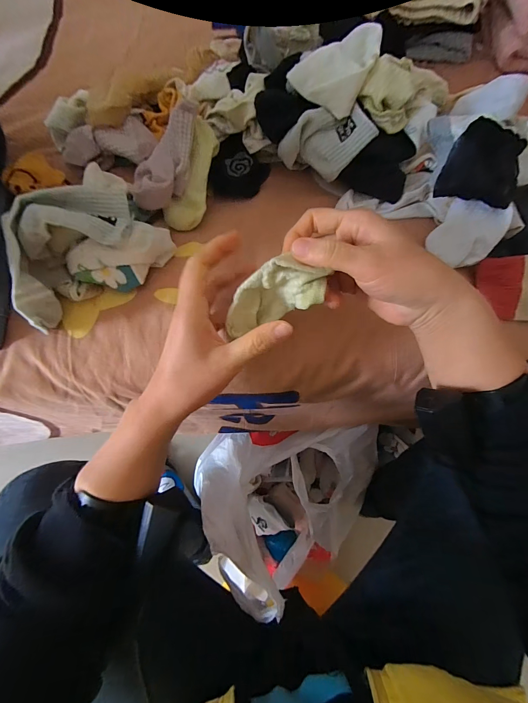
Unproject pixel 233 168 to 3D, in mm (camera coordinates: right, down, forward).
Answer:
(-36, -215, 365)

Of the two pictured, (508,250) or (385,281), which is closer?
(385,281)

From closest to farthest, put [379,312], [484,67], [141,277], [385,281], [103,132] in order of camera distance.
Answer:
[385,281] → [379,312] → [141,277] → [103,132] → [484,67]

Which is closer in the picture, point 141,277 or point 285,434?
point 141,277

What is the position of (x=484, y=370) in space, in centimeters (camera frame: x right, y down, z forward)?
(16.6, 1.4, 23.4)

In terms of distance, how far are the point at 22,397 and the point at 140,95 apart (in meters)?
0.377

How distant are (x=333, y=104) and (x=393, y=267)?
0.210 m

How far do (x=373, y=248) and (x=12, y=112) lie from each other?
18.48 inches

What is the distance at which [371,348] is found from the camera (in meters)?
0.324

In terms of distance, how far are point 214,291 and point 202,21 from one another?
479 mm

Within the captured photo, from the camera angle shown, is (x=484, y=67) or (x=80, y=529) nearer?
(x=80, y=529)

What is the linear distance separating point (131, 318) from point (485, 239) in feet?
1.173

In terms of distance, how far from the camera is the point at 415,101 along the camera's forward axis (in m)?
0.309

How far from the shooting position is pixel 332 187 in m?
0.364

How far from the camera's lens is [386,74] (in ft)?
0.963

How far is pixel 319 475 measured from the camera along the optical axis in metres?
0.620

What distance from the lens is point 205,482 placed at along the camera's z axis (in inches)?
21.40

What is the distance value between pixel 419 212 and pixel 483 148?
7.4cm

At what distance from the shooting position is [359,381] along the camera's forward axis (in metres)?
0.337

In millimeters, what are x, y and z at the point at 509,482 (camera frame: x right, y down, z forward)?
(210, 112, 266)

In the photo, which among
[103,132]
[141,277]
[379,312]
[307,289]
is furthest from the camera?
[103,132]

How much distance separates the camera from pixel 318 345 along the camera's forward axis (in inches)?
12.64

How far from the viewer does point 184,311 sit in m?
0.239
